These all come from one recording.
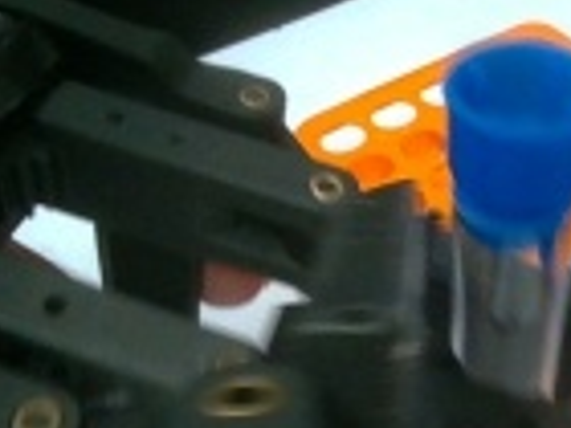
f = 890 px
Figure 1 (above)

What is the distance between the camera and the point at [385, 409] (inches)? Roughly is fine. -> 3 inches
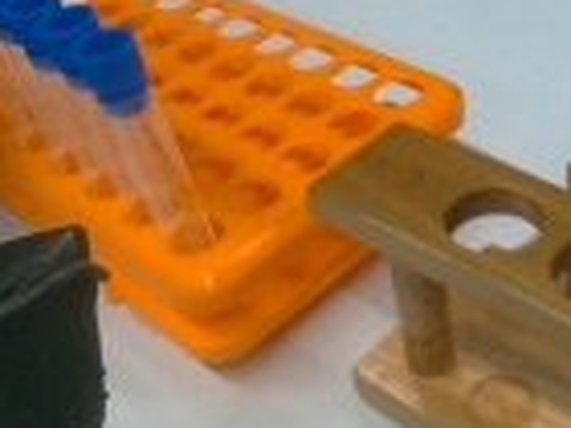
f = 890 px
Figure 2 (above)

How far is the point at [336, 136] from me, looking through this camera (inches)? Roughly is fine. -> 12 inches
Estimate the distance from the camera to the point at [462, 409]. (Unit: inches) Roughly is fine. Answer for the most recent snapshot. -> 10 inches
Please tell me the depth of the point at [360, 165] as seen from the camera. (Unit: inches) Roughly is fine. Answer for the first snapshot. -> 13 inches
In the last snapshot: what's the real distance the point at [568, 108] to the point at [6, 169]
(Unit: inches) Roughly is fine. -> 9 inches
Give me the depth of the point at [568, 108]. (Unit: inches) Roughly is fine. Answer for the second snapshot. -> 14 inches
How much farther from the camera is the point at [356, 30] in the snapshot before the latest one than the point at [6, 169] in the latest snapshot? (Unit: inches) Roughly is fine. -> 6 inches
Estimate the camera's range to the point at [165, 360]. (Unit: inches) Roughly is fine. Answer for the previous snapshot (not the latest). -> 4 inches
